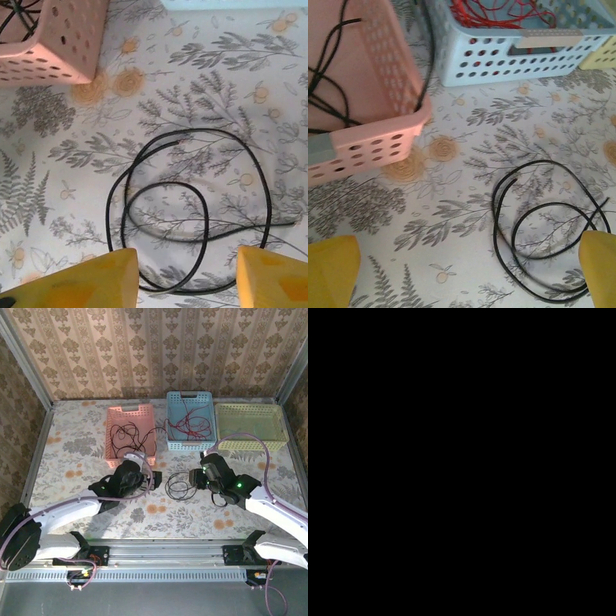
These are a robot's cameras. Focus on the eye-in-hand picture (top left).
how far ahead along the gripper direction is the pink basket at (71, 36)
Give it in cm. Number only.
19.9
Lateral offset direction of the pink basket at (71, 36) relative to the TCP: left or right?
left
